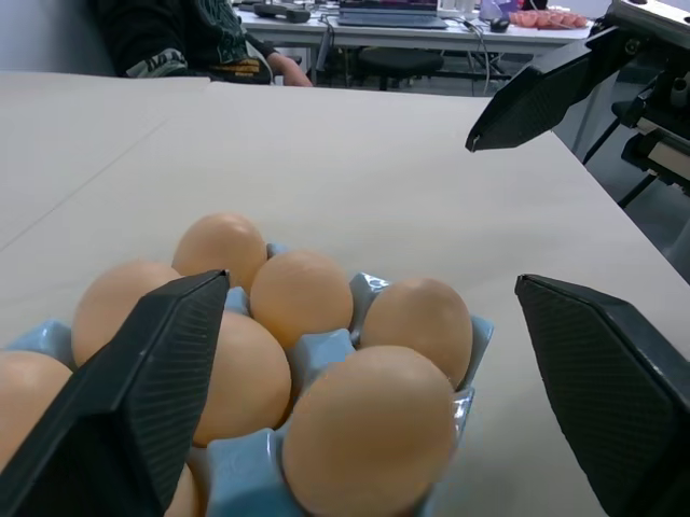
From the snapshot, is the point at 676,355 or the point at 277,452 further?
the point at 277,452

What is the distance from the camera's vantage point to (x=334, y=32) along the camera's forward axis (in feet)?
3.961

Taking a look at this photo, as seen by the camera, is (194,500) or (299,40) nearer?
(194,500)

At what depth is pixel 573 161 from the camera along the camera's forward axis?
1.364 ft

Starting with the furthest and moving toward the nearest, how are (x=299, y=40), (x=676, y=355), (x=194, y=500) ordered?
(x=299, y=40), (x=194, y=500), (x=676, y=355)

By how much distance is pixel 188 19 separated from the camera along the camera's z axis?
2.824 ft

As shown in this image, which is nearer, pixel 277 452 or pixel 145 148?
pixel 277 452

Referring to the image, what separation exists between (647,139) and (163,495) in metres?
0.206

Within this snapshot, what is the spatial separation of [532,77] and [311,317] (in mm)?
117

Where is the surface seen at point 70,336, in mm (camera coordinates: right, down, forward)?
(-107, 30, 166)

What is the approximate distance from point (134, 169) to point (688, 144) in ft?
1.259

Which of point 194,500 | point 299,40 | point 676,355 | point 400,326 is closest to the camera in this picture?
point 676,355

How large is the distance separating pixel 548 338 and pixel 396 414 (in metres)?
0.048

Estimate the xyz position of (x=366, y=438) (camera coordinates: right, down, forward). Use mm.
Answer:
(6, 48, 113)

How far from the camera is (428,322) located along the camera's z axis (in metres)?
0.159

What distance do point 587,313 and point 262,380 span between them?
0.307 ft

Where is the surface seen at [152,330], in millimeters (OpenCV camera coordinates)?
(-30, 11, 67)

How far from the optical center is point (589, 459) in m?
0.074

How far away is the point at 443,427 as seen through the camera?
4.71 inches

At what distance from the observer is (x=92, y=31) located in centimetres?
89.7

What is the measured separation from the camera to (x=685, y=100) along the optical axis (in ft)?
0.520

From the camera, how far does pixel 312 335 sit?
0.167 metres

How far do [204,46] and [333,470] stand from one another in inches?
38.05
